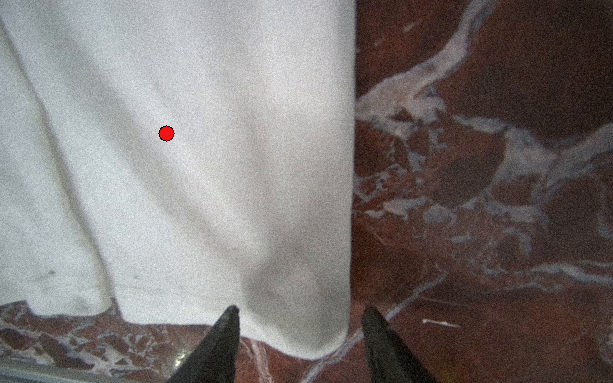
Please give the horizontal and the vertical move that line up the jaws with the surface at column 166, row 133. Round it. left: 2 inches, up: 3 inches
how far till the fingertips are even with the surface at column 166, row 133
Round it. approx. 1 inch
